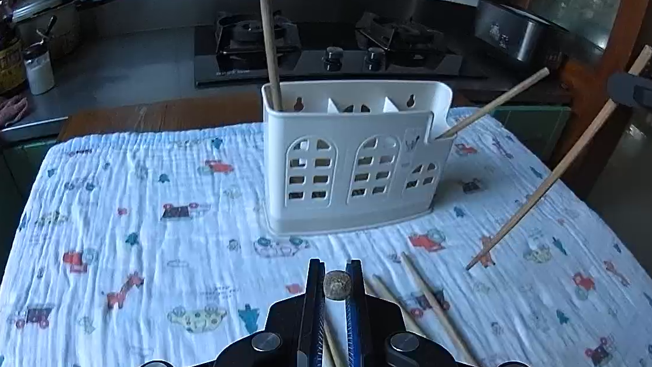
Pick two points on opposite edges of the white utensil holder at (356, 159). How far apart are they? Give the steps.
Real span ≈ 15.7 cm
Edges: (356, 80), (362, 228)
Apparent span = sqrt((362 - 356)^2 + (228 - 80)^2) = 148 px
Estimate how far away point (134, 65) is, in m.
0.714
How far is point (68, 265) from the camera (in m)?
0.293
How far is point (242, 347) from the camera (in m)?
0.075
